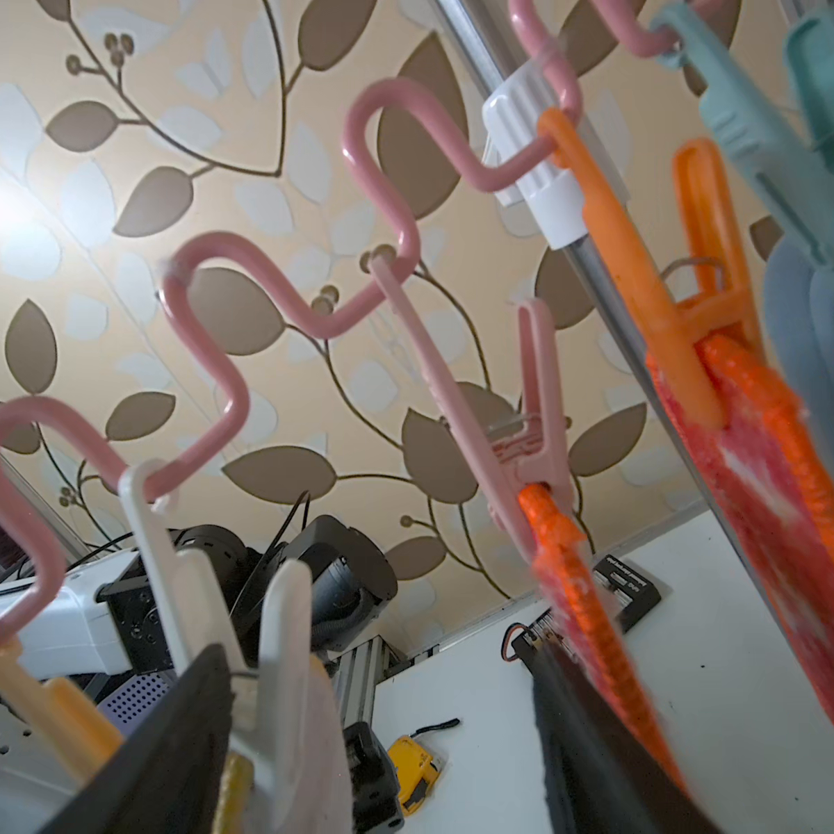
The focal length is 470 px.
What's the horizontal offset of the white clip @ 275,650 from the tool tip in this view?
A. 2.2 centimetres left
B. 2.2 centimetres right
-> A.
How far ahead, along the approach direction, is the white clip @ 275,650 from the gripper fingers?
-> 0.6 centimetres.
